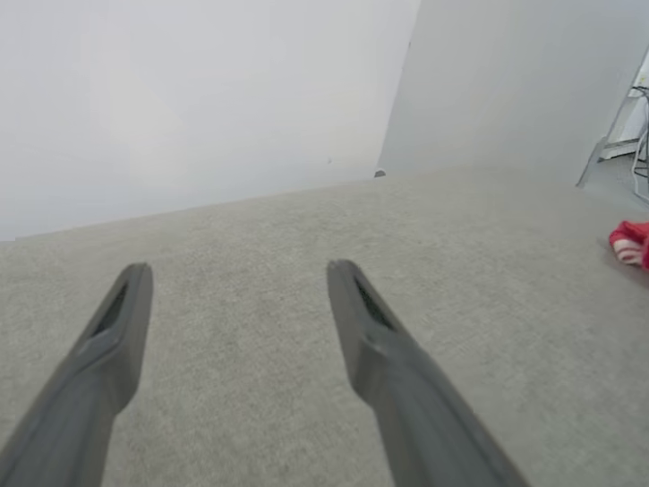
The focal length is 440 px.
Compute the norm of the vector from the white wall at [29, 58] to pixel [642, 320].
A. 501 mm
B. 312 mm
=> A.
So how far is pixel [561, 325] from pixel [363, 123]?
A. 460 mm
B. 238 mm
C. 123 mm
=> A.
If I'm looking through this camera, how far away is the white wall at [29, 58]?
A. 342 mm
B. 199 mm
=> A.
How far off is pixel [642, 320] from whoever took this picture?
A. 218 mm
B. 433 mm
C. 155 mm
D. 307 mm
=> D.
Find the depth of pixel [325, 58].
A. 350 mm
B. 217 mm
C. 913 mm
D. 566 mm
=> D.
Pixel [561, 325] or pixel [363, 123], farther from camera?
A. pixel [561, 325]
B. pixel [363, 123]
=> B.
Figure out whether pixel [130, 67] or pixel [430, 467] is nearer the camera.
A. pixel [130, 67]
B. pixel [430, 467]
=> B.
